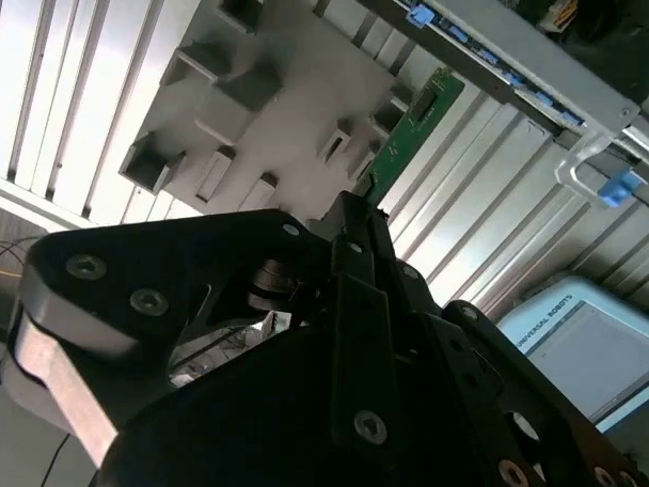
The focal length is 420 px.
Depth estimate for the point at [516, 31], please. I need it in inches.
Maybe 7.8in.

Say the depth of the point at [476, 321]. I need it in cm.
12.1cm, roughly.

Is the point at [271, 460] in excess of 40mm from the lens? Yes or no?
Yes.

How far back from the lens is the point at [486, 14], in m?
Maybe 0.195m.

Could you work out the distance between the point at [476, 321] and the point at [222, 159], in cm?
Best guess: 32.4cm.

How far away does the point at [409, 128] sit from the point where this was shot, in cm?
Looks like 16.6cm.

